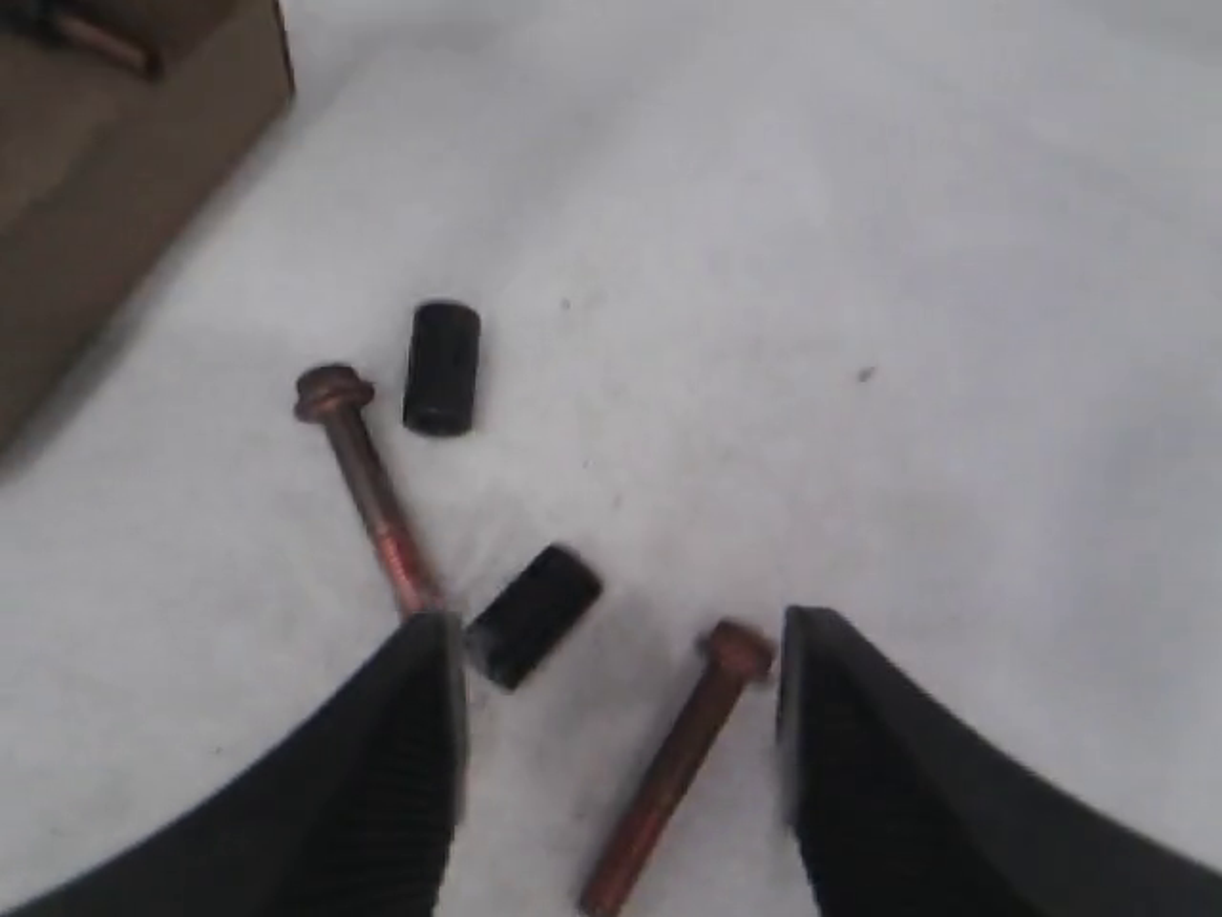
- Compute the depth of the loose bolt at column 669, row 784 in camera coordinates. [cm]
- ~19.6 cm
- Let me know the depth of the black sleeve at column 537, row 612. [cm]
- ~20.1 cm
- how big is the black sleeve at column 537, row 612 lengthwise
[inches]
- ~1.3 in
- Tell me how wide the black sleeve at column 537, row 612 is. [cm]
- ~1.7 cm
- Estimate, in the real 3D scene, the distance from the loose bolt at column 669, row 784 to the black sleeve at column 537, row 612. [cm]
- ~4.4 cm
